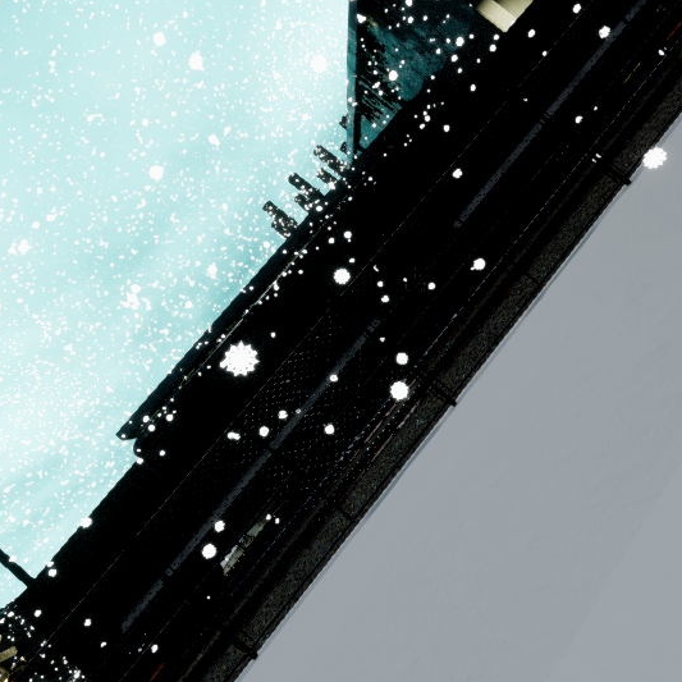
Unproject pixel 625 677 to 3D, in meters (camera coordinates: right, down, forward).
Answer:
(0.85, 1.01, 1.21)

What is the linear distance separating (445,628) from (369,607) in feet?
2.94

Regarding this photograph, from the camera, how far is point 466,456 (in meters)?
3.89

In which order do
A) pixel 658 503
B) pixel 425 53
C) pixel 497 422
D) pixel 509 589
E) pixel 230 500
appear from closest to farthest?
1. pixel 658 503
2. pixel 509 589
3. pixel 497 422
4. pixel 230 500
5. pixel 425 53

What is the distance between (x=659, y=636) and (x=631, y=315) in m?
2.74

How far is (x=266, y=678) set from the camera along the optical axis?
4438 millimetres

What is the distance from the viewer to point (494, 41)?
20.7 metres

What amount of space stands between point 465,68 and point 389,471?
26672mm

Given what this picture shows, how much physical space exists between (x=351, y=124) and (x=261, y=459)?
33808 millimetres

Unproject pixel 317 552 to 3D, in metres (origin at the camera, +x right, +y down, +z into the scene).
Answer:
(-0.32, 3.05, 5.96)

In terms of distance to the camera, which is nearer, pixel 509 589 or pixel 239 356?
pixel 239 356

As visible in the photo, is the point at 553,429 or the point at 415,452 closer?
the point at 553,429

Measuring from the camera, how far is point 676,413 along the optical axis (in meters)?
2.44

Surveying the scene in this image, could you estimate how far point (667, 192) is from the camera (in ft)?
14.6

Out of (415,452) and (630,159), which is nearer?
(415,452)

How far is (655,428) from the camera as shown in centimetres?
250

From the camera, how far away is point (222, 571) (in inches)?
500

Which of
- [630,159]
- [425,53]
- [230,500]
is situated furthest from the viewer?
[425,53]

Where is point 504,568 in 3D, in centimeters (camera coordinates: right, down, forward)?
(109, 151, 270)

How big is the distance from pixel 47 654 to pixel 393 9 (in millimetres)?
70128

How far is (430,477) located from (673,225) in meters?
3.61

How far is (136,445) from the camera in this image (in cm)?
2718

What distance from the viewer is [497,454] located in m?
3.43
